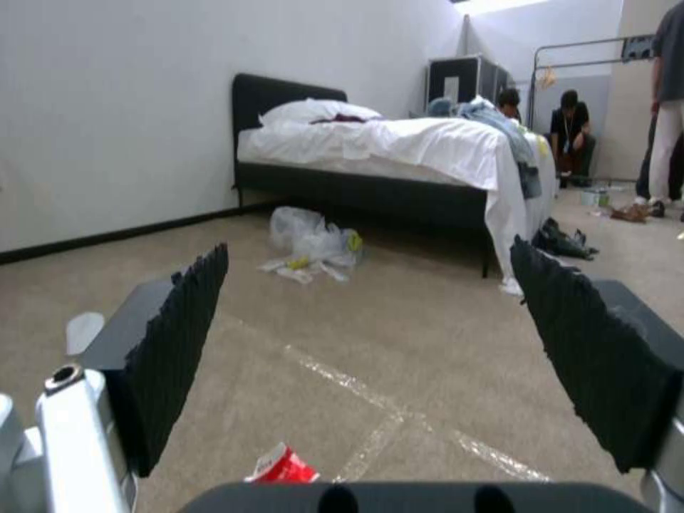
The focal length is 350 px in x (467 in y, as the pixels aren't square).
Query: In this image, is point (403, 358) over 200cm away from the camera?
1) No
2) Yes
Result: 1) No
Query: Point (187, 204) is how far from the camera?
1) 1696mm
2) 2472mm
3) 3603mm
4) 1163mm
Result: 2) 2472mm
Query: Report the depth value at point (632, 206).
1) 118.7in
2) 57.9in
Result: 1) 118.7in
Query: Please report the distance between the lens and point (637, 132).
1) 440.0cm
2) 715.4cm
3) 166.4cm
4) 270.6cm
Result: 1) 440.0cm
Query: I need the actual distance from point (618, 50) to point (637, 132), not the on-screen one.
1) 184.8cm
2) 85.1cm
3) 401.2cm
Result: 2) 85.1cm
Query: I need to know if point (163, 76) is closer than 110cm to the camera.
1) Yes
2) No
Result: 2) No
